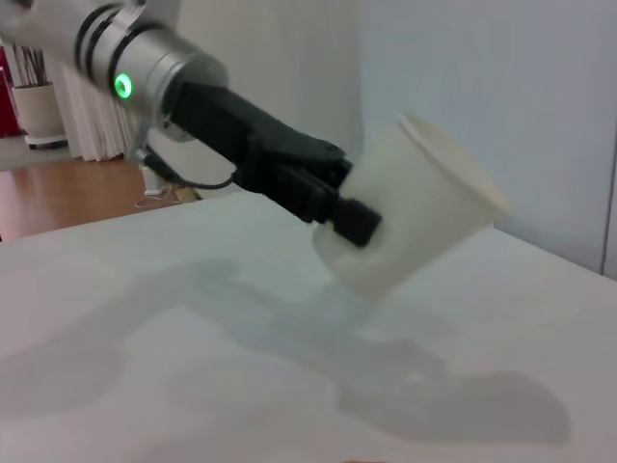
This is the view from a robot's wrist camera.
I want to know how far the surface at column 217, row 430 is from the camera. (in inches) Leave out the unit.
14.1
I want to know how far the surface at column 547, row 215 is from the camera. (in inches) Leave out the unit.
22.2
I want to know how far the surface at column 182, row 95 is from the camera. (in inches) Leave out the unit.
13.2
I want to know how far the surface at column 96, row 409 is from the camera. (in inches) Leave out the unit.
15.1
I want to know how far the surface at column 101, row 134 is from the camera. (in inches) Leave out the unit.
125.6
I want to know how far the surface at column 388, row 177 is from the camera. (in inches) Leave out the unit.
12.1
